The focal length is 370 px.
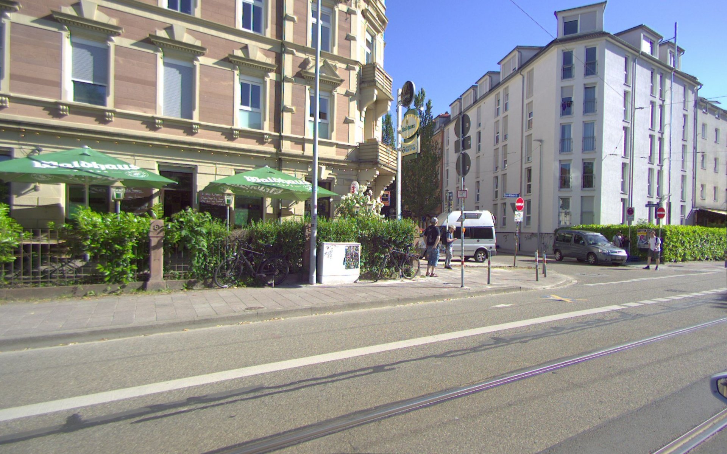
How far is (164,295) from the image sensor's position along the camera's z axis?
758 centimetres

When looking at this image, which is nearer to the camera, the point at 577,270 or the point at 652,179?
the point at 577,270

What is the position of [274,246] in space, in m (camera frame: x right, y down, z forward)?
(-2.40, 0.42, 9.71)

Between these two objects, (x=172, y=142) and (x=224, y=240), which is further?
(x=172, y=142)

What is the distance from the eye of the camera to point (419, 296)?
838cm

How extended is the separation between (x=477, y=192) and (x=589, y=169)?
13.9m

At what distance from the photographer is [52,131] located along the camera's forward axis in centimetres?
1164

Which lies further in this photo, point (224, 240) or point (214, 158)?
point (214, 158)

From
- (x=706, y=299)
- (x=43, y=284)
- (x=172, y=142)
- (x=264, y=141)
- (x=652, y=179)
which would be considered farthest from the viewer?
(x=652, y=179)

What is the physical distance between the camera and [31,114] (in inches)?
450

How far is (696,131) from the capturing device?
36364 millimetres

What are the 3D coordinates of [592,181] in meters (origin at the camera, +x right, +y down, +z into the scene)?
(16.77, -3.45, 27.67)

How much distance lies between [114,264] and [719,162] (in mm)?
53797

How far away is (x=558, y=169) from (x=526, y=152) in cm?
364

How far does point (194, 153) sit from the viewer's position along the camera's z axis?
1376 cm

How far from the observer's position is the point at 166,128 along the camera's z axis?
1329 cm

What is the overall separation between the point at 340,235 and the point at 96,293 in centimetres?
554

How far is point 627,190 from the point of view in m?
29.6

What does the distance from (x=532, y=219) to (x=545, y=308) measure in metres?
26.0

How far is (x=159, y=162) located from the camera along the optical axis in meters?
13.2

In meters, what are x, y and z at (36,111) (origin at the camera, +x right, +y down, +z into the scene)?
(-10.17, -3.50, 11.50)

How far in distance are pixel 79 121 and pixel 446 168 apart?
4362 centimetres

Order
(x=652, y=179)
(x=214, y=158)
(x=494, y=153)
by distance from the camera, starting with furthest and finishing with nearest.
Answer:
1. (x=494, y=153)
2. (x=652, y=179)
3. (x=214, y=158)
